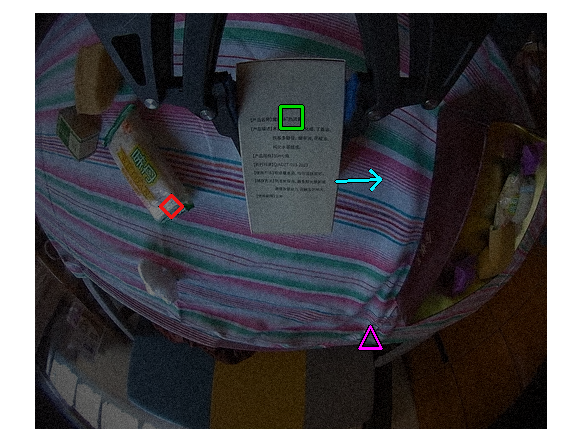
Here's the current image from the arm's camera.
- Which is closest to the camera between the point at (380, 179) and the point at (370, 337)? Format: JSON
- {"value": "point at (380, 179)"}
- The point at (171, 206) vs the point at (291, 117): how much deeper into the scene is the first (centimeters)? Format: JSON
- {"value_cm": 6}
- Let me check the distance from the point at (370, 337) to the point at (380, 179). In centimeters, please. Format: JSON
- {"value_cm": 36}
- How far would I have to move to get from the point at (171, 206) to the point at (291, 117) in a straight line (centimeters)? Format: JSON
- {"value_cm": 13}
